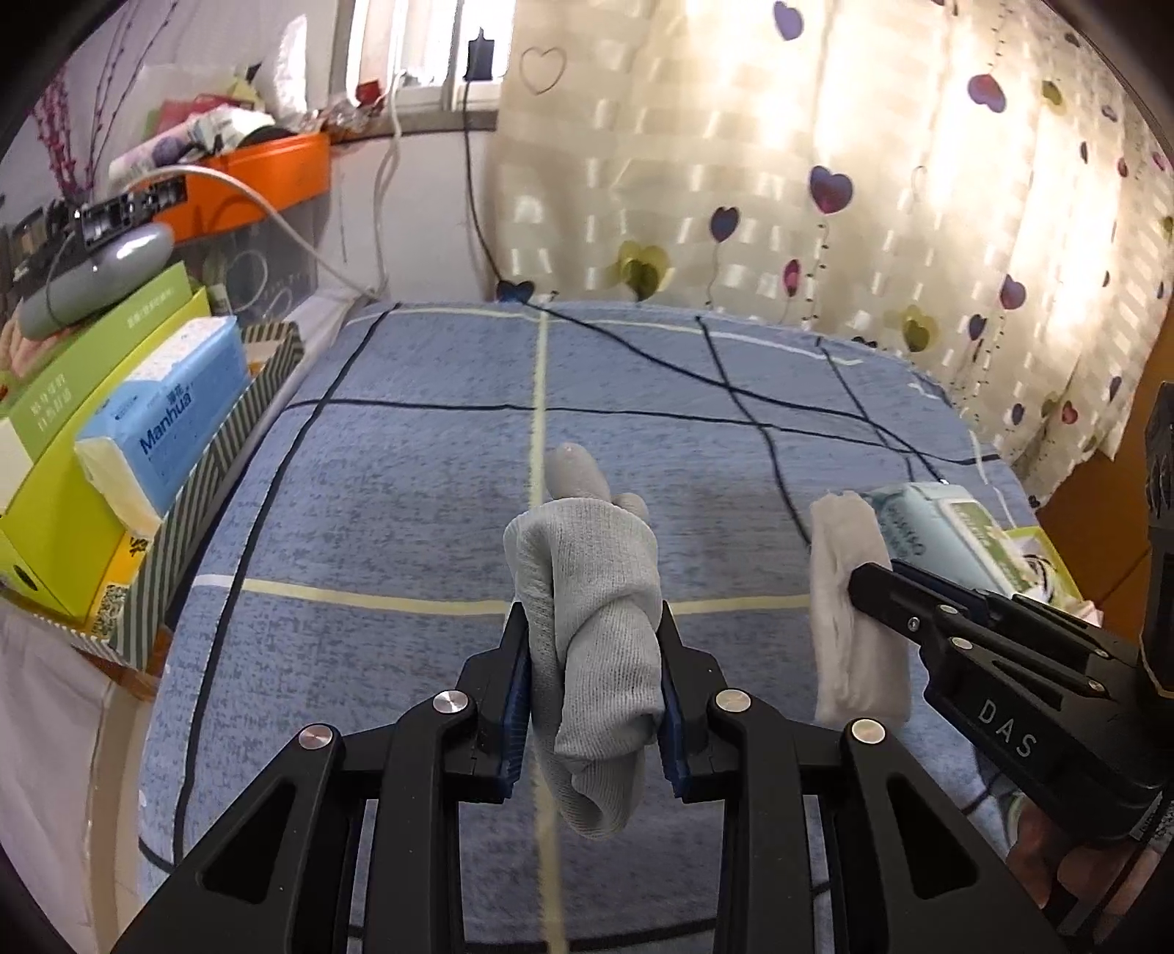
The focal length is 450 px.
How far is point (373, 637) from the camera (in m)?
0.185
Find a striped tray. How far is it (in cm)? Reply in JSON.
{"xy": [197, 485], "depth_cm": 20.4}
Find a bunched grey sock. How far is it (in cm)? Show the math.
Position in the image: (590, 625)
Opposite edges: (529, 648), (656, 629)
Size in pixels = √((656 − 529)² + (648 − 629)²) = 128 px
Physical size ≈ 2.8 cm
Distance = focal length × physical size / size in pixels = 450 × 2.8 / 128 = 9.8 cm
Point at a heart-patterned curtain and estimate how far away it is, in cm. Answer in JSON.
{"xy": [845, 169], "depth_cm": 37.6}
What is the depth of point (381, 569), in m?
0.210
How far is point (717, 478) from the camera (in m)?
0.291
